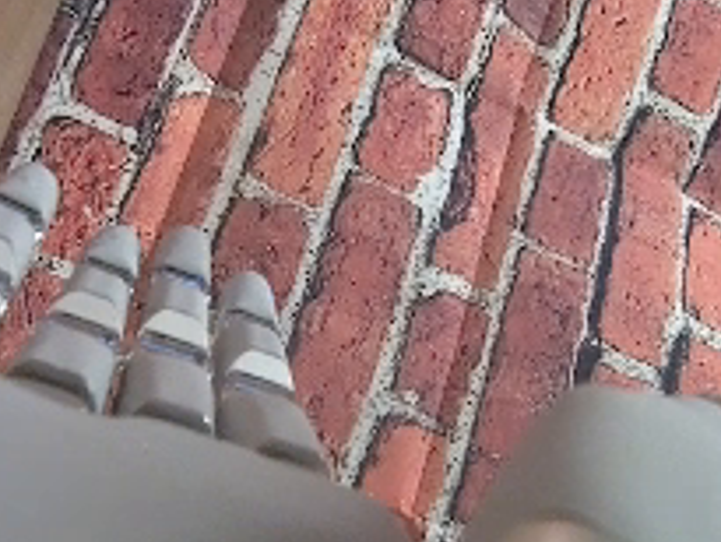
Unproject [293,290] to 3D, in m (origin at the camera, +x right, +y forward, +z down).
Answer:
(-0.049, 0.533, 0.011)

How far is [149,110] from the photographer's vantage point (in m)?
0.521

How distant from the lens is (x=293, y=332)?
1.738 feet

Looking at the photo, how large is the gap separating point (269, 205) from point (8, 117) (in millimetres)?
178

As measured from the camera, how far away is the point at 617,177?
2.062 ft

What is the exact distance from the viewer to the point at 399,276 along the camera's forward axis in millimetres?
555

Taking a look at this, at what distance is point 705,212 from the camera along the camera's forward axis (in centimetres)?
65.7

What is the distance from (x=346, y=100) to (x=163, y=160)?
0.451 ft

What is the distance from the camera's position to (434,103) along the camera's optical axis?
584mm

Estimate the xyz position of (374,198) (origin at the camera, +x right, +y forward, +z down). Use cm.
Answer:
(0.7, 55.8, -4.9)

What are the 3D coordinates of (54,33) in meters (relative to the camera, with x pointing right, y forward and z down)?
(-0.208, 0.501, -0.149)

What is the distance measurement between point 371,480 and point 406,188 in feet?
0.620

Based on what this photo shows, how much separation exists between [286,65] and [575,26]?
0.779 feet

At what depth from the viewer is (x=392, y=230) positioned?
1.831ft

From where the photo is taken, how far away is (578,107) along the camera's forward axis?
2.055ft

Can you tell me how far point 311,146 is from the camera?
54.8cm

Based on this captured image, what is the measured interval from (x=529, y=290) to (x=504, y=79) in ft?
0.495
